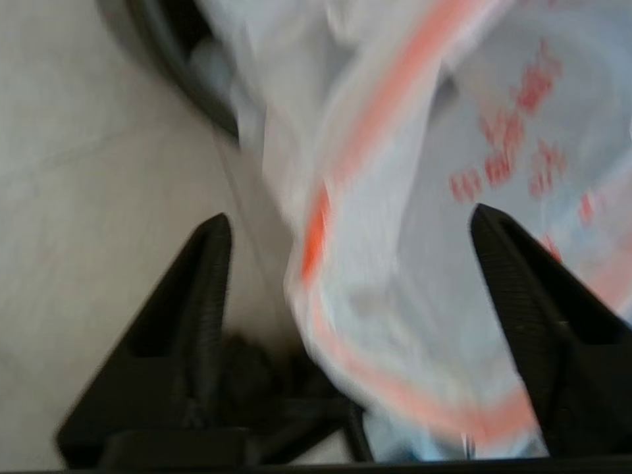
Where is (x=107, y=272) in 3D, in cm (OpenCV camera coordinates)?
(-23.3, 4.0, 47.8)

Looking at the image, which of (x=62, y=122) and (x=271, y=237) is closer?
(x=62, y=122)

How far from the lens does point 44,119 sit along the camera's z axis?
40.0 centimetres

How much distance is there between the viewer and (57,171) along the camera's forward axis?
0.42 m

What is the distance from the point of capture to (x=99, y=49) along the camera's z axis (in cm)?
40.5

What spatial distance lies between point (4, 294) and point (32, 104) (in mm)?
194

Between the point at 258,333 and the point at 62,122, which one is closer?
the point at 62,122

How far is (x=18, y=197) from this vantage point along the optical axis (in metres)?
0.41

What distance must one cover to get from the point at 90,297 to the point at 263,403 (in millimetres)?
228

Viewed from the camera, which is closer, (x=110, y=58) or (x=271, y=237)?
(x=110, y=58)

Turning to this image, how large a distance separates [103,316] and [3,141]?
210 mm

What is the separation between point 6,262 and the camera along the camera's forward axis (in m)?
0.42

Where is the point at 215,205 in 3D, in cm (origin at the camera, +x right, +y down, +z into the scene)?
(-12.1, -3.7, 51.4)

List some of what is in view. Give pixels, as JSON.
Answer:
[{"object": "bag", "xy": [422, 276]}]

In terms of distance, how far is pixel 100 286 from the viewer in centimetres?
47.9

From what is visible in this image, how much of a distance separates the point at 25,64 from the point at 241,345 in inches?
14.57

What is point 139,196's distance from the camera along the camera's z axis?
467mm

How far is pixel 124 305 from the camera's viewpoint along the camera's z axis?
0.50 meters
